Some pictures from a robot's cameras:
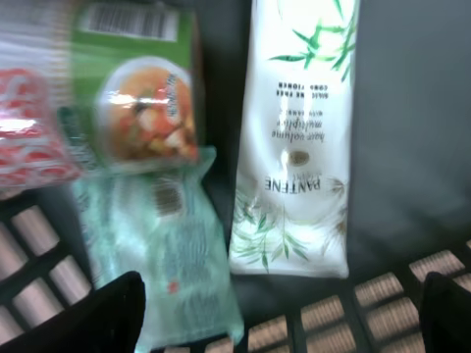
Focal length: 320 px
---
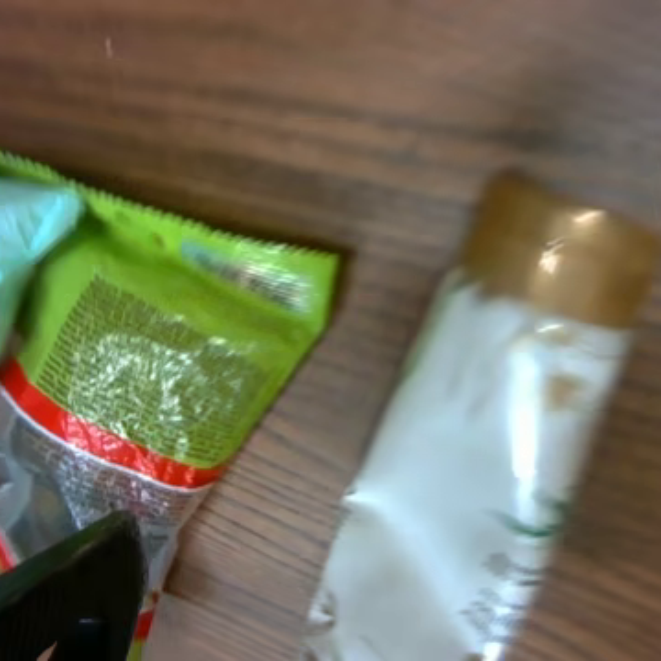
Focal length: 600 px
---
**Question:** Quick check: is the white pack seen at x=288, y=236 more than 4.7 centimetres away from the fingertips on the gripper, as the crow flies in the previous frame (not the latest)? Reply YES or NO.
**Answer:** YES.

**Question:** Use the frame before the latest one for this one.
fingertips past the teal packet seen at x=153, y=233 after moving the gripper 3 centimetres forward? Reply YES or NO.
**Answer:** NO.

